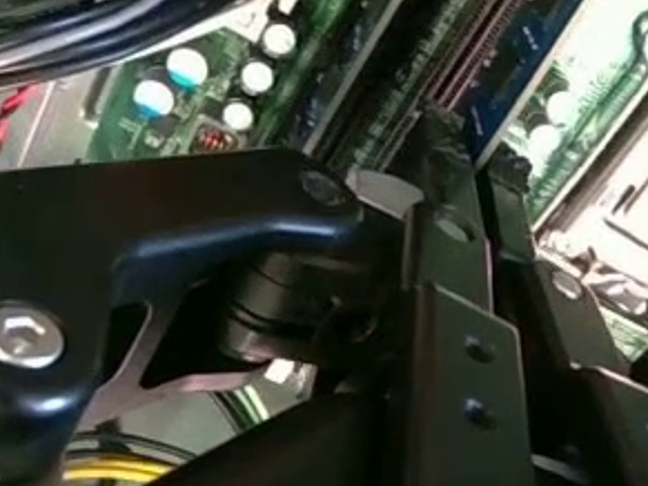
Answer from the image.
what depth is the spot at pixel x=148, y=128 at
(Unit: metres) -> roughly 0.184 m
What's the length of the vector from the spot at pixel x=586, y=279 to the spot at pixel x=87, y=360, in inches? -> roughly 5.6 in
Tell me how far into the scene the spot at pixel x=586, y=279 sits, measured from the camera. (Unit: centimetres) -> roughly 19.3 cm
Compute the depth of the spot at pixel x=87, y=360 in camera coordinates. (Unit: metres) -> roughly 0.074 m
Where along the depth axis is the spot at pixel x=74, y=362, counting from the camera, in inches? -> roughly 2.9 in
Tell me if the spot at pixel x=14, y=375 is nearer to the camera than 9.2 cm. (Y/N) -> Y
